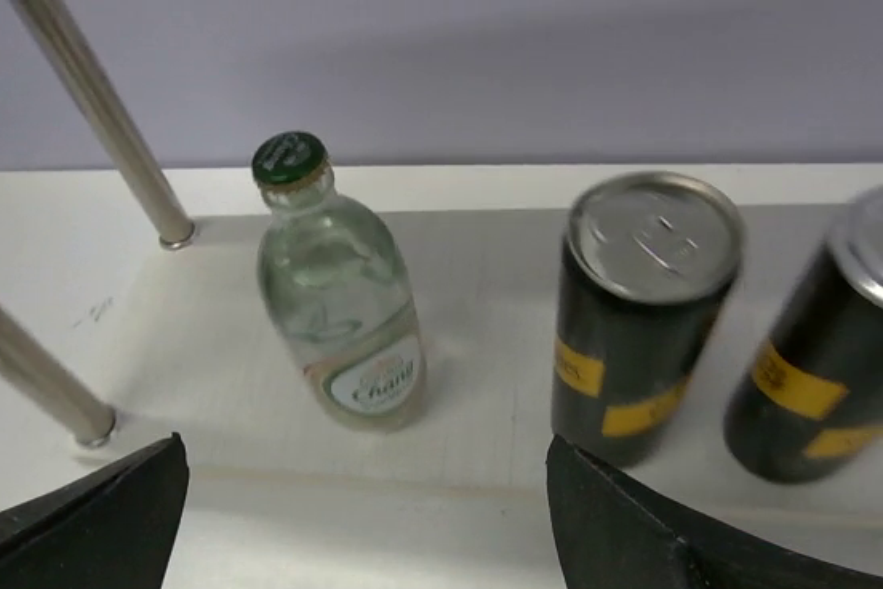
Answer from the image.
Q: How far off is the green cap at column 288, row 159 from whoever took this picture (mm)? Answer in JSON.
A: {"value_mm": 221}
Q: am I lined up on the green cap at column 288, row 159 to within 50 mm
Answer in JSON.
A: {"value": true}
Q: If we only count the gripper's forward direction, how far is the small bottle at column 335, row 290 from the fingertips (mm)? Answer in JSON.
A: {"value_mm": 112}
